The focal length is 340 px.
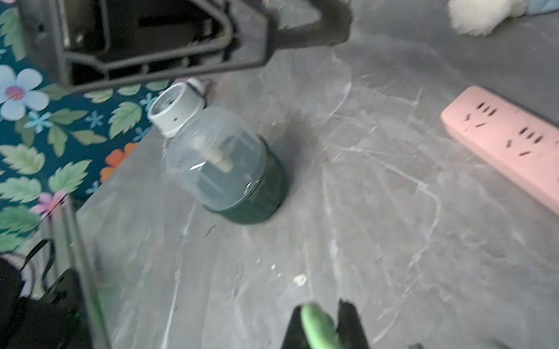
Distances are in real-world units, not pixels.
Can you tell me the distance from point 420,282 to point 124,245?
1.416ft

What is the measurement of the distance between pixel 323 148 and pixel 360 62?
13.2 cm

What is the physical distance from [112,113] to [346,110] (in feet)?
1.690

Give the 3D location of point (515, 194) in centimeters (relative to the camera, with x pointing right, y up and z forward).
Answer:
(18.6, -1.5, 25.3)

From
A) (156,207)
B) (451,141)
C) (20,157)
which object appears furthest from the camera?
(20,157)

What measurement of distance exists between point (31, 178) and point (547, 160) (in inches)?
31.60

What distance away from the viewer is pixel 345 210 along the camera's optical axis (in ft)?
1.123

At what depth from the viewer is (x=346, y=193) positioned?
1.155 ft

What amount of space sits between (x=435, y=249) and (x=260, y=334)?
6.84 inches

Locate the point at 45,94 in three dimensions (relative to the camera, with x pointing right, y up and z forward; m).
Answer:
(-0.411, 0.137, 0.641)

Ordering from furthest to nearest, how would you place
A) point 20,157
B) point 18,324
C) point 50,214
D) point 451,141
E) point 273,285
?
point 50,214
point 20,157
point 18,324
point 273,285
point 451,141

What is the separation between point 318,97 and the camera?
1.497 ft

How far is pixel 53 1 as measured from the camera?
11.3 centimetres

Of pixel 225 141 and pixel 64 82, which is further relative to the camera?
pixel 225 141

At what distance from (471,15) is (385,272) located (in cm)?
23.7

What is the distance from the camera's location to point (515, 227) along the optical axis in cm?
24.4

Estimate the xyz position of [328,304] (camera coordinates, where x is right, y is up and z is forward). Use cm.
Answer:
(4.5, -10.3, 30.7)

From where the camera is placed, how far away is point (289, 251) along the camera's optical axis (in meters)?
0.359

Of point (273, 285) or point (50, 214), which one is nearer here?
point (273, 285)

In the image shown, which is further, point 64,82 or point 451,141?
point 451,141

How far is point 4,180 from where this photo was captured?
0.678 meters

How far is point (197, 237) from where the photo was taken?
0.454 metres

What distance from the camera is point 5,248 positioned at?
0.737 meters
